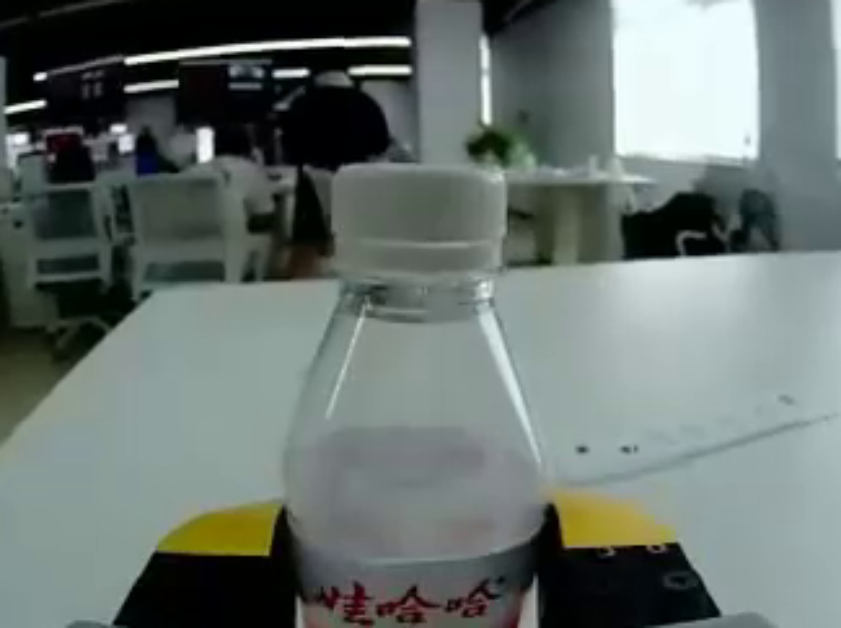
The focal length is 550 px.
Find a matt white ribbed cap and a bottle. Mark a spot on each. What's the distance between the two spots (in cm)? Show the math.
Matt white ribbed cap: at (404, 218), depth ≈ 8.9 cm
Bottle: at (415, 476), depth ≈ 8.5 cm
Offset in the image plane ≈ 4.2 cm
Depth offset = 8.9 - 8.5 = 0.4 cm
Distance = √(offset in the image plane² + depth offset²) = √(4.2² + 0.4²) = 4.2 cm
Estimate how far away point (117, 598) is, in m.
0.231
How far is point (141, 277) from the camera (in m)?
2.269
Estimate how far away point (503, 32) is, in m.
6.314
